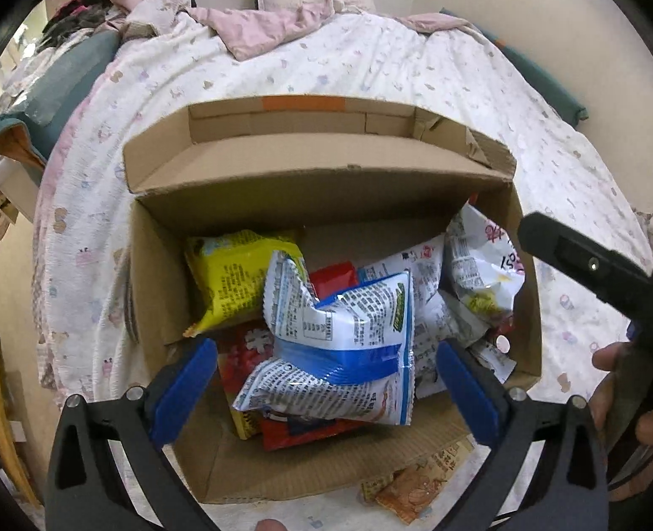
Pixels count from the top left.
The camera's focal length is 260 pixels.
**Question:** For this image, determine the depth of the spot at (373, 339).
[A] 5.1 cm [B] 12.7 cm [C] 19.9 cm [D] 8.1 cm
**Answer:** B

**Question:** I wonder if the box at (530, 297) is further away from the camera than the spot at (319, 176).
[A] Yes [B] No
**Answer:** A

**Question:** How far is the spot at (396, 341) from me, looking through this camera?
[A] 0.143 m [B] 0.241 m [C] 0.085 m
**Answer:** A

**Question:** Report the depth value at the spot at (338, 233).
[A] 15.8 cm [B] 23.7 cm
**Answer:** B

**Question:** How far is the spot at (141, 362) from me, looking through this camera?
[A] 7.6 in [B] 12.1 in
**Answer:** A

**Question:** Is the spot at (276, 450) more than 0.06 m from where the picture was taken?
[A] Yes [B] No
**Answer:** A

